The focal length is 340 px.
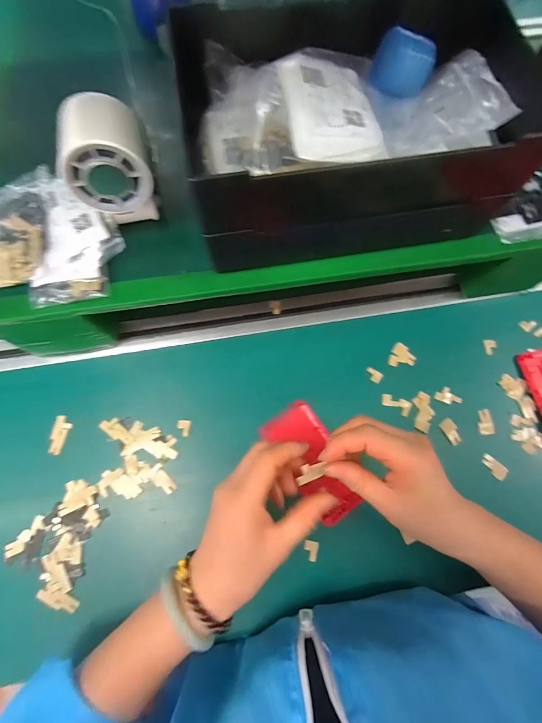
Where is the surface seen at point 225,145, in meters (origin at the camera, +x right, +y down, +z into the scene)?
(-0.035, -0.166, 0.263)

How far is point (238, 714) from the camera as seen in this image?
215 mm

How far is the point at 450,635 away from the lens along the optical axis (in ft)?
0.771

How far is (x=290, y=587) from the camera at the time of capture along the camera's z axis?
0.344 m

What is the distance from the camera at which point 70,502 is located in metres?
0.354

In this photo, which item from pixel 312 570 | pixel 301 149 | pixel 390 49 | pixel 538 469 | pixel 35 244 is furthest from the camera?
pixel 538 469

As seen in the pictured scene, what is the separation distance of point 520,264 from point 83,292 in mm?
464

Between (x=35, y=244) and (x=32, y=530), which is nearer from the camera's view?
(x=35, y=244)

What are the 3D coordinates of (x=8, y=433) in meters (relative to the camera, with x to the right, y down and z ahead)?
(-0.903, 0.246, 1.180)

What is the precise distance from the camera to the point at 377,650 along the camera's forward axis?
22.9 cm

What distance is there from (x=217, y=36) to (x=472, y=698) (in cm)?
47.9

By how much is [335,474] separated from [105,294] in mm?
242

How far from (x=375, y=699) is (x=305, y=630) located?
68 millimetres

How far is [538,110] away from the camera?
561 millimetres

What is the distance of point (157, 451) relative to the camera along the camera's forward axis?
370 millimetres

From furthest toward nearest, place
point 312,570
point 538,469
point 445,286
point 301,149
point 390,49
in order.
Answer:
1. point 538,469
2. point 445,286
3. point 312,570
4. point 390,49
5. point 301,149

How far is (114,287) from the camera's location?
0.986ft

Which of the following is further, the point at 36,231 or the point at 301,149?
the point at 36,231

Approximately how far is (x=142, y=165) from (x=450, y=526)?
0.345m

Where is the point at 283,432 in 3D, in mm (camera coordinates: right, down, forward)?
(13, 77, 372)

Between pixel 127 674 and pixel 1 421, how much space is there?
1201 mm

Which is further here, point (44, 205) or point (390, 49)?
point (44, 205)

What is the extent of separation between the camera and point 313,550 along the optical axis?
348 mm
